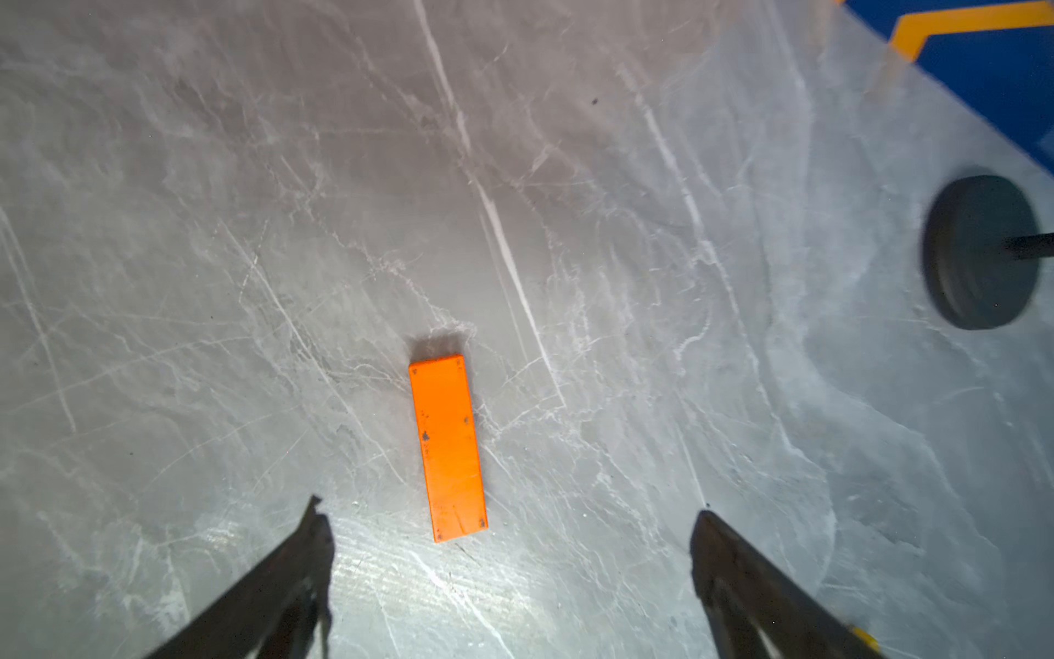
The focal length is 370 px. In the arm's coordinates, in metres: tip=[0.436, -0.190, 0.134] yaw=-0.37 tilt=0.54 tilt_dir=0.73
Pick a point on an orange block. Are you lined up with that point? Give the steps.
Orange block: at (449, 448)
Going straight down, the gripper lands at: (465, 426)
Gap right in the picture ≈ -0.009 m
Gap up in the picture ≈ -0.011 m
Picture right, in the arm's axes = (cos(yaw), sin(yaw)) = (cos(-0.37), sin(-0.37)) = (0.932, -0.362)
Picture up, in the arm's axes = (-sin(yaw), cos(yaw)) = (0.362, 0.932)
Move = gap right × picture right + gap up × picture up = -0.009 × (0.932, -0.362) + (-0.011) × (0.362, 0.932) = (-0.012, -0.007) m
Goal = tip + move = (0.436, -0.190) + (-0.012, -0.007) = (0.424, -0.197) m
Length of the move = √((-0.012)² + (-0.007)²) = 0.014 m
Lined up (within 0.02 m)? 0.014 < 0.02, so yes
